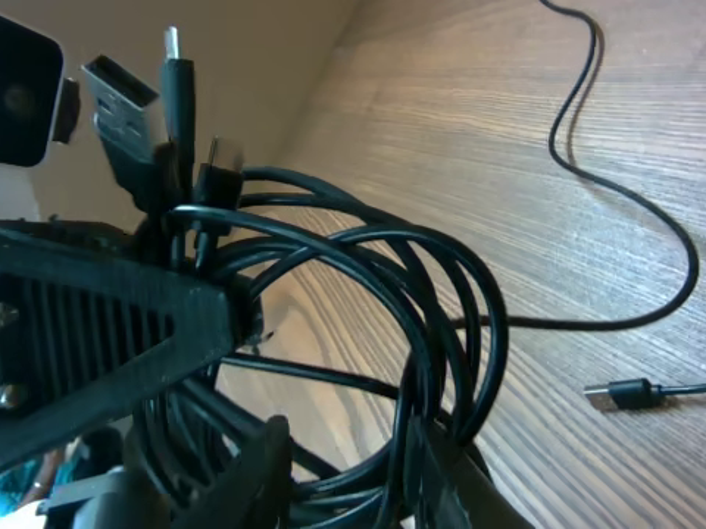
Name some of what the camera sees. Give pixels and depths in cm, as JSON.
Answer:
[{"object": "loose plug", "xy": [622, 396], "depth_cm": 21.6}]

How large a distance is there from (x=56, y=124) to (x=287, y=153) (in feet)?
2.027

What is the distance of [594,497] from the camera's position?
21.3cm

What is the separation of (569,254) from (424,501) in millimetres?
224

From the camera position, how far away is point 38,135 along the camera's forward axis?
15.4cm

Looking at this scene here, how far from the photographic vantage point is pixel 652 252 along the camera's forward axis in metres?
0.234

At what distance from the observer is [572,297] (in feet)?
0.855

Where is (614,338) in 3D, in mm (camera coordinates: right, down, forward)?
(129, 37, 234)

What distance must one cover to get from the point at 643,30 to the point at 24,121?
33.2 centimetres

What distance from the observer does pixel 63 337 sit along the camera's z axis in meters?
0.117

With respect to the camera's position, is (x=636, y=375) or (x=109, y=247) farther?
(x=636, y=375)

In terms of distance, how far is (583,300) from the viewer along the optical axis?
0.838 feet

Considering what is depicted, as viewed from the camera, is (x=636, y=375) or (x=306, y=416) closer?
(x=636, y=375)

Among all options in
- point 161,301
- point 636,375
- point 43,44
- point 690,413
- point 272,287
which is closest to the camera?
point 161,301

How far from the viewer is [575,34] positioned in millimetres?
339

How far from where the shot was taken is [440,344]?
4.48 inches

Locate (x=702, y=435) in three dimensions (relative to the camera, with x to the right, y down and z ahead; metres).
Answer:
(0.141, 0.069, 0.190)

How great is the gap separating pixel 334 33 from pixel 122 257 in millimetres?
755
